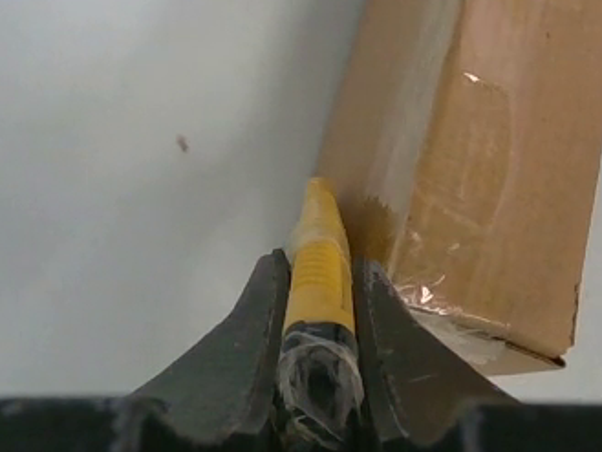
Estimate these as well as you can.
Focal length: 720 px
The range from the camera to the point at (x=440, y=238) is 163 mm.
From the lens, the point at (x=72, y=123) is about 238 mm away.
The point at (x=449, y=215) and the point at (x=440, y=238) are 8 mm apart.
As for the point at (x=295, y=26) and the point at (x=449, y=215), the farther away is the point at (x=295, y=26).
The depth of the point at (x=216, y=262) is 243 mm.
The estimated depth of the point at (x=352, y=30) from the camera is 271 mm.
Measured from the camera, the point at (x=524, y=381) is 263 mm away.
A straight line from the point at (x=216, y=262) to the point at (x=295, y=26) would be 93 mm long.
